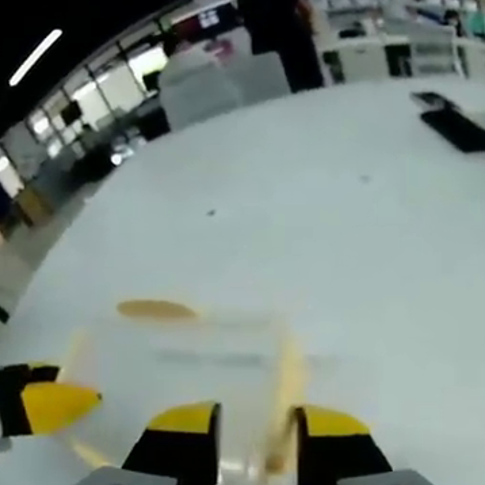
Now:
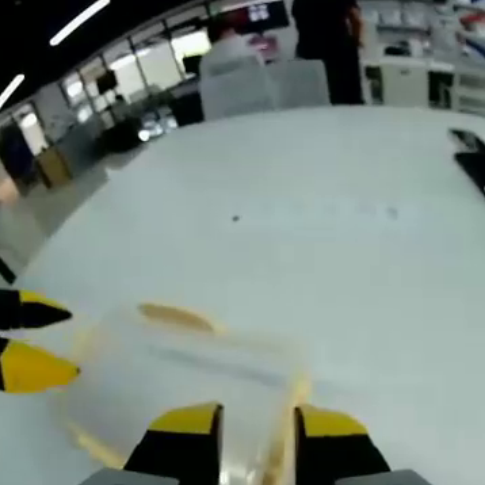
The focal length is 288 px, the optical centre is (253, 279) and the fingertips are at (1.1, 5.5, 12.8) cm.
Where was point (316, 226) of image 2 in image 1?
[291, 205]
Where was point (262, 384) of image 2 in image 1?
[255, 367]
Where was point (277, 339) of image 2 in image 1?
[264, 319]
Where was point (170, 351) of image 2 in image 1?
[159, 348]
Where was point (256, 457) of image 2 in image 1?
[256, 442]
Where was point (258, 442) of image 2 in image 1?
[256, 428]
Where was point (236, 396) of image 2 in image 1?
[231, 386]
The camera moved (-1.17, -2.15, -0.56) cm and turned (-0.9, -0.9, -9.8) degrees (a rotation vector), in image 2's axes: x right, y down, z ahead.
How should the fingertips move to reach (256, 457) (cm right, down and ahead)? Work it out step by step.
Same point in image 1: (256, 442)
Lens distortion: too large to triangulate
Depth by eye ≈ 18.1 cm
Right of the camera ≈ 0.2 cm
Down from the camera ≈ 12.9 cm
From the fingertips = (right, down, depth) - fingertips = (0.2, 12.9, 18.1) - (1.1, 5.5, 12.8) = (-0.9, 7.4, 5.3) cm
Between the fingers? no
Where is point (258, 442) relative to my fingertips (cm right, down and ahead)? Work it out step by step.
Same point in image 1: (256, 428)
Lens distortion: too large to triangulate
Depth by eye ≈ 18.9 cm
Right of the camera ≈ 0.3 cm
Down from the camera ≈ 12.0 cm
From the fingertips = (right, down, depth) - fingertips = (0.3, 12.0, 18.9) - (1.1, 5.5, 12.8) = (-0.8, 6.5, 6.1) cm
Between the fingers? no
